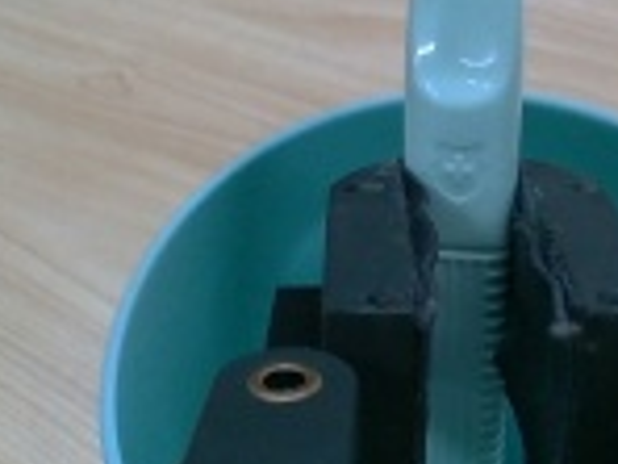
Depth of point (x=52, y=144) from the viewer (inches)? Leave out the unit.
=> 11.8
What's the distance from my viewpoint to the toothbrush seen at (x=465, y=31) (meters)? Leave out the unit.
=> 0.090
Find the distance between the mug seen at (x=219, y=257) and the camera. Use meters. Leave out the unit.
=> 0.141
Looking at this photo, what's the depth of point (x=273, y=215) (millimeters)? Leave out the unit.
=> 138
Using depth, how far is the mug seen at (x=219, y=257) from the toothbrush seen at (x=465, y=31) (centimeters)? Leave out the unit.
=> 6.4
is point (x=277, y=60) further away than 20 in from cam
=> no
